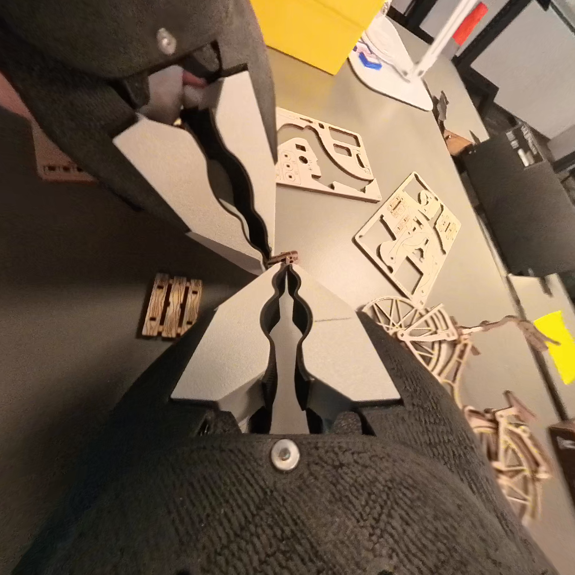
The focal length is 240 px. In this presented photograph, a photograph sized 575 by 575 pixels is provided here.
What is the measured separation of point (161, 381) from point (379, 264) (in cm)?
19.3

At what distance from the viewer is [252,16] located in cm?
9.5

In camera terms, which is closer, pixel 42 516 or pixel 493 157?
pixel 42 516

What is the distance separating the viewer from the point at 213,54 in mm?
91

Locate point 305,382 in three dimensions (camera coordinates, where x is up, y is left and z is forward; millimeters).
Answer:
(-28, -5, 71)

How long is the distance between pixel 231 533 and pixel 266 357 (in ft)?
0.14

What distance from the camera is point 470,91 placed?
4.829ft

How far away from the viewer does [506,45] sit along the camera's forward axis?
7.849ft

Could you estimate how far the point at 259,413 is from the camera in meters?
0.14

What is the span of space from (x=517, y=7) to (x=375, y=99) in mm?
1577

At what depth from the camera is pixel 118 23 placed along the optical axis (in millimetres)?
70

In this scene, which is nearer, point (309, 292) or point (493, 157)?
point (309, 292)

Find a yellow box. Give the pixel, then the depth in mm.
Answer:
[311,28], 247 mm

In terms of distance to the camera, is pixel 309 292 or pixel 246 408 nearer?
pixel 246 408

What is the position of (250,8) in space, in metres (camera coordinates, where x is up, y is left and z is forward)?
(0.108, 0.014, 0.094)

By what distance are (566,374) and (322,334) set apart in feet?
1.32

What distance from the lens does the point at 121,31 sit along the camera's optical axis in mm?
71

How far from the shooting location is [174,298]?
0.14 m
